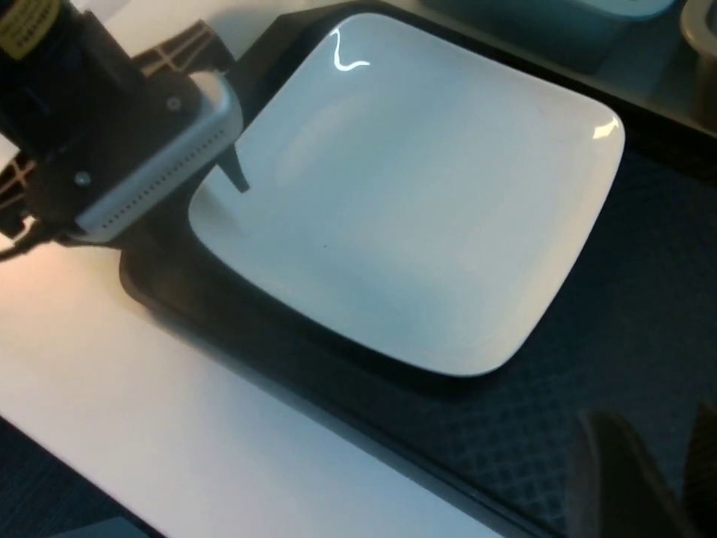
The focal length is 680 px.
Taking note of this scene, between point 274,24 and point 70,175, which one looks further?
point 274,24

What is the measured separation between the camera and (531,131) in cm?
47.8

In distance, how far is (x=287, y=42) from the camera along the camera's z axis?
51.2 centimetres

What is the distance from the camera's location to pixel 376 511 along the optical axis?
1.239 ft

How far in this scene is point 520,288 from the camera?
424 millimetres

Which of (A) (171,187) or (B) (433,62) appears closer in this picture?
(A) (171,187)

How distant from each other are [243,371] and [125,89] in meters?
0.193

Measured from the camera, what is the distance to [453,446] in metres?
0.387

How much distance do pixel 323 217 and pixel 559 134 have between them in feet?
0.579

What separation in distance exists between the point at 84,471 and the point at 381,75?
335 millimetres

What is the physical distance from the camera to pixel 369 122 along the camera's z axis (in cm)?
50.0

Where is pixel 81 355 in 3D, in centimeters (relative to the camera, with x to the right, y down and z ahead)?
(-17.1, 5.4, 43.7)

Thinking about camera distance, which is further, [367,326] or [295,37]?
[295,37]

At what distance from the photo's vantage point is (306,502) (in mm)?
383

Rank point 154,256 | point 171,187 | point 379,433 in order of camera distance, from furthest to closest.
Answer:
point 154,256 > point 379,433 > point 171,187

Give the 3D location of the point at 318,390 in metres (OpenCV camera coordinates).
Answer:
(-0.024, 0.073, 0.408)

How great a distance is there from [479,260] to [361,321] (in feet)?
0.289

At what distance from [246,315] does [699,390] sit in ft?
0.926

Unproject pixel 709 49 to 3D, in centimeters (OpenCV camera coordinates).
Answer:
(21.5, -13.5, 40.6)

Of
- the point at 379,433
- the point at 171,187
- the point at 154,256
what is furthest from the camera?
the point at 154,256

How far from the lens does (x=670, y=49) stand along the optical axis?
0.525 metres

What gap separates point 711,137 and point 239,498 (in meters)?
0.396

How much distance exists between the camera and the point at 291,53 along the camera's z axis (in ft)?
1.677
